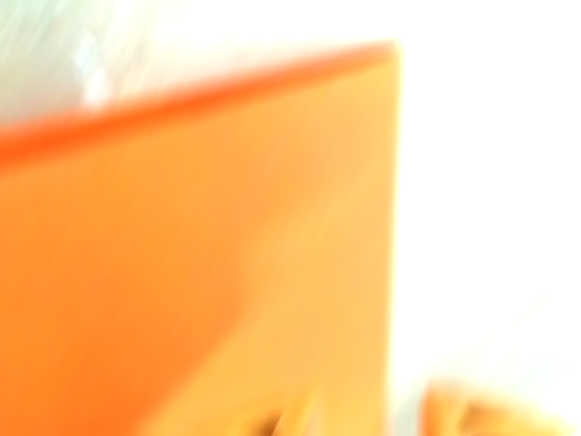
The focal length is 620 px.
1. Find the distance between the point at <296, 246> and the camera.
The estimated depth of the point at <296, 246> from the camera is 118 millimetres.
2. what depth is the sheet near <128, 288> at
Looking through the camera, the sheet near <128, 288> is about 96 millimetres away.
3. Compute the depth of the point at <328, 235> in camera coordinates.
From where the picture was taken, the point at <328, 235> is about 123 millimetres away.
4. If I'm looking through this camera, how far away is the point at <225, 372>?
The camera sees the point at <225, 372> at a depth of 118 millimetres.
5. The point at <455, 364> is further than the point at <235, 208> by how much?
The extra depth of the point at <455, 364> over the point at <235, 208> is 91 millimetres.
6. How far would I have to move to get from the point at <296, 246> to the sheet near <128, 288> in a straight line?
The sheet near <128, 288> lies at a distance from the point at <296, 246> of about 33 millimetres.
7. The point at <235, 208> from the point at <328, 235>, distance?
The direct distance between the point at <235, 208> and the point at <328, 235> works out to 26 millimetres.
